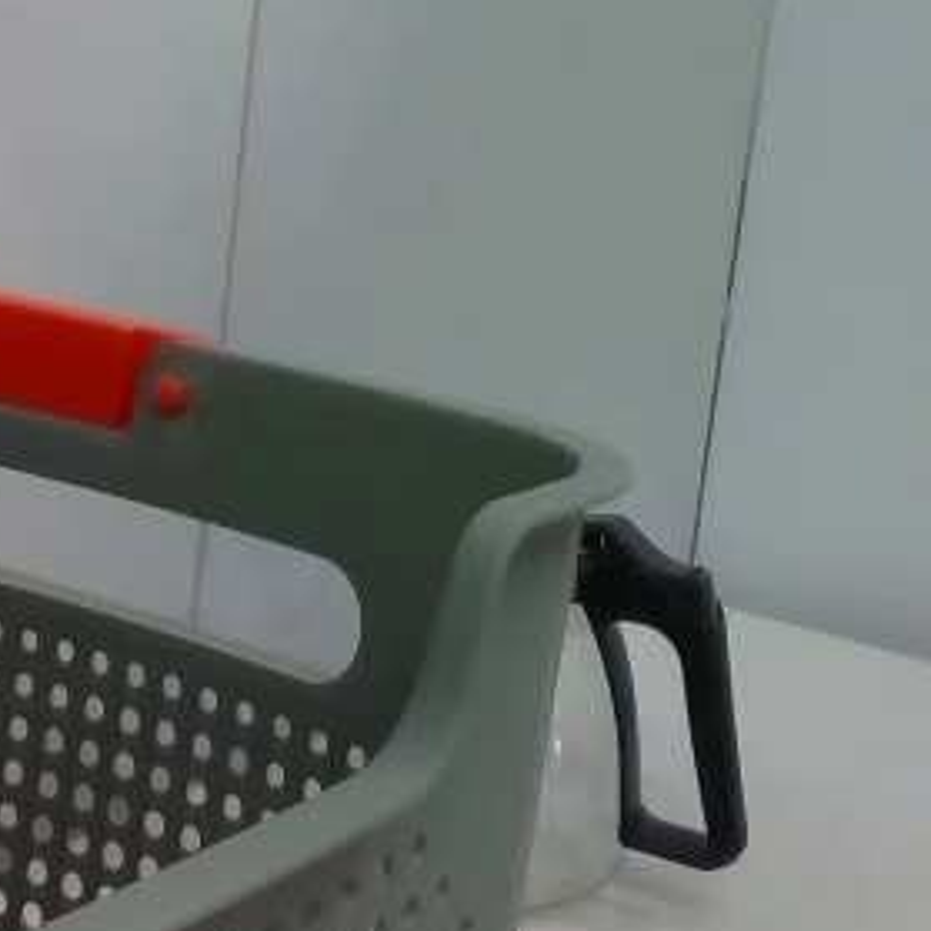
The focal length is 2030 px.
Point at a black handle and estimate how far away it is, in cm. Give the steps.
Pixel: (625, 578)
Edges: (637, 530), (698, 868)
Size in pixels = √((698 - 637)² + (868 - 530)²) = 343 px
Physical size ≈ 10.6 cm
Depth = focal length · physical size / size in pixels = 2030 · 10.6 / 343 = 62.7 cm
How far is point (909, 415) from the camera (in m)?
0.974
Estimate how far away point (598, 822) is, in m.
0.628
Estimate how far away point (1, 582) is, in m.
0.457
